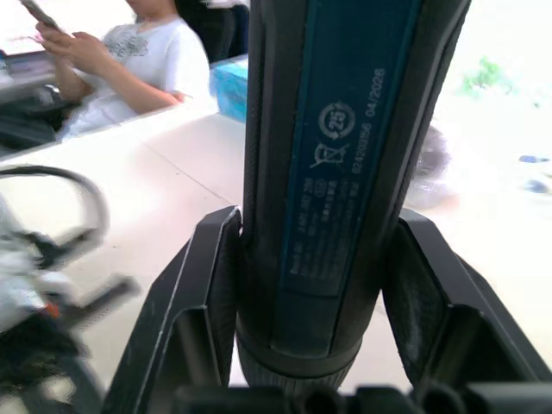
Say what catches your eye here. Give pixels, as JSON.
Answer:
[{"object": "seated person", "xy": [128, 61]}]

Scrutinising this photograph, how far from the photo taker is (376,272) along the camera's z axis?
7.5 centimetres

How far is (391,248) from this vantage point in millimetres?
76

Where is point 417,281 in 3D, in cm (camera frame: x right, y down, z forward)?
(2.7, 1.5, 6.4)

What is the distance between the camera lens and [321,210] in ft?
0.21

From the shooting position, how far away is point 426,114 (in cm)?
5.9

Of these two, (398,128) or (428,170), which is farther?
(428,170)

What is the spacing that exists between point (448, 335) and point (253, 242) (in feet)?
0.14

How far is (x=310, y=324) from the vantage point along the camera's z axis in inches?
3.04

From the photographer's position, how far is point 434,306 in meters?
0.06

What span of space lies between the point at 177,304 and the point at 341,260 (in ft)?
0.11

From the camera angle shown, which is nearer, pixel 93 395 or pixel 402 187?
pixel 402 187

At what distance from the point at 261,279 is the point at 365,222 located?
2.7cm

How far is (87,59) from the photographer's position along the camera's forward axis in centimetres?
83.8

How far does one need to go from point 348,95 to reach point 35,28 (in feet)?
3.41

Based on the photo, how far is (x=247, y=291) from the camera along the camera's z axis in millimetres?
82

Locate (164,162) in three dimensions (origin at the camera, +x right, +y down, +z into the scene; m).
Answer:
(-0.183, -0.068, 0.551)

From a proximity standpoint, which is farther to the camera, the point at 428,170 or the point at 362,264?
the point at 428,170
